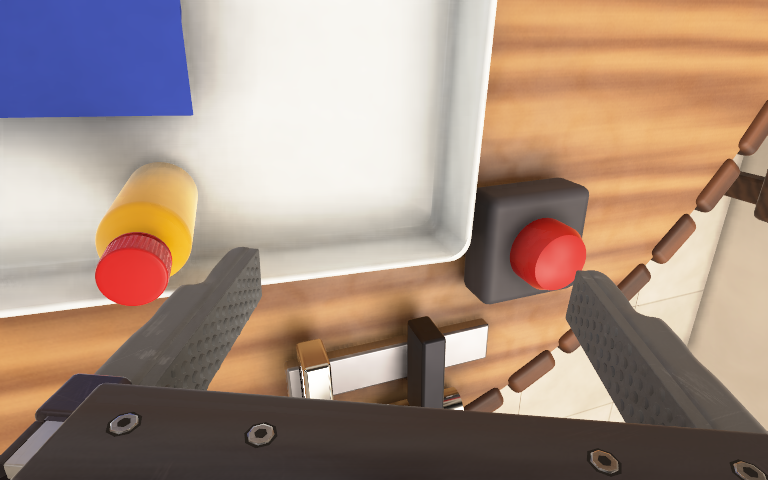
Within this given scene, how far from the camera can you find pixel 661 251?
17.80 inches

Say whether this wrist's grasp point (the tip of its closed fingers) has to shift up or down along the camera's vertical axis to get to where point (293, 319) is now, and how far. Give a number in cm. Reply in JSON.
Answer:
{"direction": "down", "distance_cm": 4.6}

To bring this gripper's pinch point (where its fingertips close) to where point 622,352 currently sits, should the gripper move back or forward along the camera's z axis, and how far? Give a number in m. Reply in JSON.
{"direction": "back", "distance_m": 0.041}

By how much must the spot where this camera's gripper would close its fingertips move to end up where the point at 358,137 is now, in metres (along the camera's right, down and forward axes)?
(-0.028, -0.086, 0.147)

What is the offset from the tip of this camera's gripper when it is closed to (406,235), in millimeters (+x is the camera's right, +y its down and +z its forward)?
(6, -19, 183)

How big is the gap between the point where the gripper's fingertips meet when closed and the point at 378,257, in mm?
147

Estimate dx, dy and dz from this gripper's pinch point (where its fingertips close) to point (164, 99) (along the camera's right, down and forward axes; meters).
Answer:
(-0.125, -0.089, 0.073)

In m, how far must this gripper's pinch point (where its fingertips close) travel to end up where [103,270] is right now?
0.119

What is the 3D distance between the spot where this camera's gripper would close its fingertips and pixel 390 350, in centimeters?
22.7

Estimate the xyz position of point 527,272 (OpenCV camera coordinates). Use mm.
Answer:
(104, 24, 330)

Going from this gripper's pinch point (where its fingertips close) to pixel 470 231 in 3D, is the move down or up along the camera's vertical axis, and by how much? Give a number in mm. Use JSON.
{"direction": "up", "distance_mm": 21}

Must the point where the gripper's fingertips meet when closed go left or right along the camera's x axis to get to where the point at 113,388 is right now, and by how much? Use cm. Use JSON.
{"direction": "left", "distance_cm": 5.5}

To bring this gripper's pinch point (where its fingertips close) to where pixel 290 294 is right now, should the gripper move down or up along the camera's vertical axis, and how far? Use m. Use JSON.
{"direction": "down", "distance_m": 0.026}

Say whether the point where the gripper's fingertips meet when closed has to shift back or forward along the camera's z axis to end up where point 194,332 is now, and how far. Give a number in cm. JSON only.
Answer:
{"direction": "back", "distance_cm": 5.0}

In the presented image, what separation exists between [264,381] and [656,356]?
311mm

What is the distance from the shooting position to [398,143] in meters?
0.321

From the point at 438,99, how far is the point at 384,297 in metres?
0.159

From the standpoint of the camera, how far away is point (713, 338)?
5.651 ft

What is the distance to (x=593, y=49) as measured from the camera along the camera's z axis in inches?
13.69

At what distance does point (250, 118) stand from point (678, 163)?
0.382 meters
